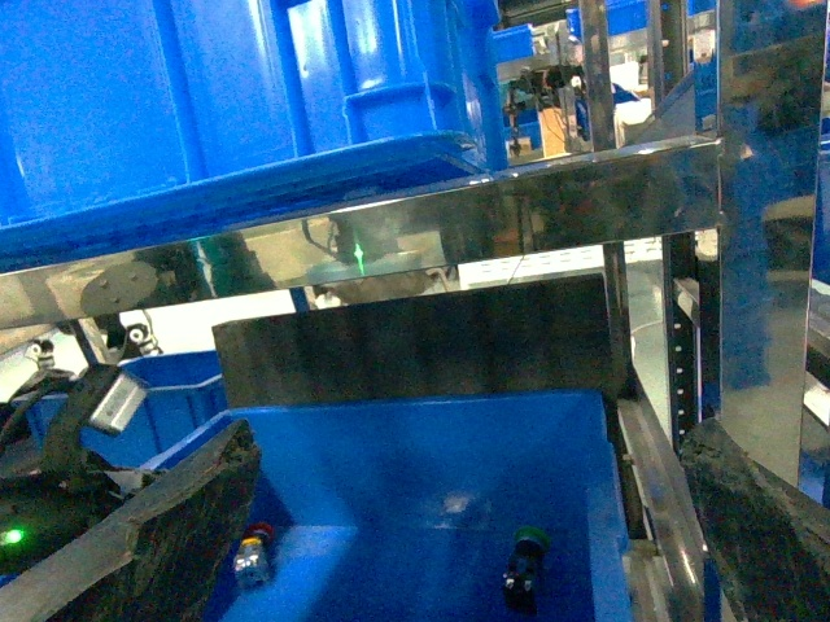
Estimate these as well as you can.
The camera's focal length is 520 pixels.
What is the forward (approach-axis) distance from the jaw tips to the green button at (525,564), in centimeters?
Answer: Around 23.2 centimeters to go.
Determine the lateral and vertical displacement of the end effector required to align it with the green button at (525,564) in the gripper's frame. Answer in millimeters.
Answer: Move 82 millimeters right and 372 millimeters down.
